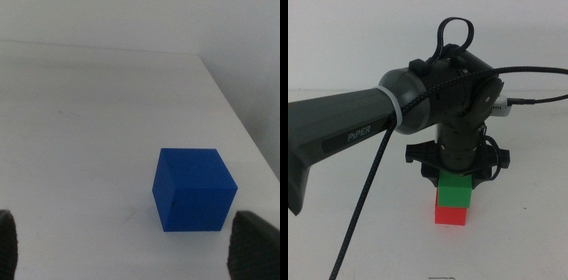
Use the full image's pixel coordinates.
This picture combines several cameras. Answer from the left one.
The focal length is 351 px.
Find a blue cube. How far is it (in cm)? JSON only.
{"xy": [194, 189], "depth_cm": 27.2}
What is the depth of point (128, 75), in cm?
54.9
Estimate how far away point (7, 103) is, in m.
0.45
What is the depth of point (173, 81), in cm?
54.9
